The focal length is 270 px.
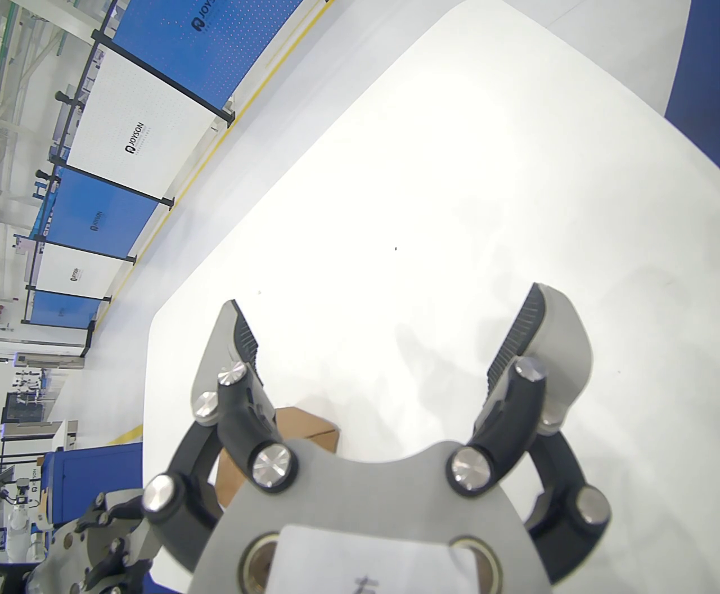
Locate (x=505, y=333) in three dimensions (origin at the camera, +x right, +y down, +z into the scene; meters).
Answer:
(0.105, 0.035, 0.211)

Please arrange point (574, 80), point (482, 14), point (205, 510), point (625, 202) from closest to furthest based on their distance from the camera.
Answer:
1. point (205, 510)
2. point (625, 202)
3. point (574, 80)
4. point (482, 14)

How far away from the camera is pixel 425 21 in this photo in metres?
1.38

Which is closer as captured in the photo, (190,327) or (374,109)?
(374,109)

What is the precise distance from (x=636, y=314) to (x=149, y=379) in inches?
35.92

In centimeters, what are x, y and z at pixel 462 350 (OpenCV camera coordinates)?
(7.7, 5.2, 22.8)

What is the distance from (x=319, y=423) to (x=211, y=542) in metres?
0.26

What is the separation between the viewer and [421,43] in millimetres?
337

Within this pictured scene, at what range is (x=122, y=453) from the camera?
0.98m

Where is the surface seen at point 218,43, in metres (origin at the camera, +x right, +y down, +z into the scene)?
(-1.349, -2.155, 2.181)

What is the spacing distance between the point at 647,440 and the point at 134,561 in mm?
351

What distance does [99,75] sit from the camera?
2.09 meters

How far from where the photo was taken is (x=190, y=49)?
215.4 centimetres

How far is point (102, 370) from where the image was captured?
382.0 centimetres

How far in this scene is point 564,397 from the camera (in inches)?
3.06

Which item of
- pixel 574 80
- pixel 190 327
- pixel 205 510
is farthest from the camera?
pixel 190 327

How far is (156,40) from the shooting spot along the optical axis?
201.4cm

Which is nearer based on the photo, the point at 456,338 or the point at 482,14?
the point at 456,338

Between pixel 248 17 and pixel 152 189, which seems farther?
pixel 152 189

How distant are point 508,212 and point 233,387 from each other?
9.40 inches

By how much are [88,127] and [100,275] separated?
8.292 feet

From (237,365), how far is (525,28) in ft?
1.27

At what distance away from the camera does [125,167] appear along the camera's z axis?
2936mm
